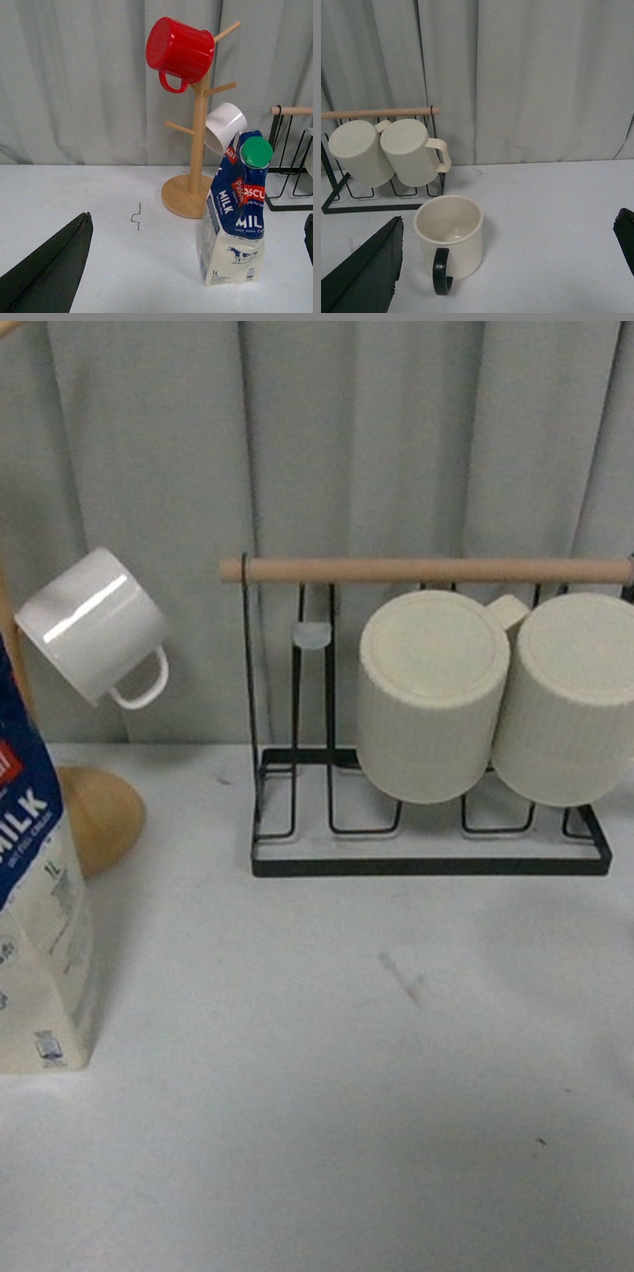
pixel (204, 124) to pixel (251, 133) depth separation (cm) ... 14.7
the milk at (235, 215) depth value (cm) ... 27.3
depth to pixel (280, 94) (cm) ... 49.6
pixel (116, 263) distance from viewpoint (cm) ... 38.0
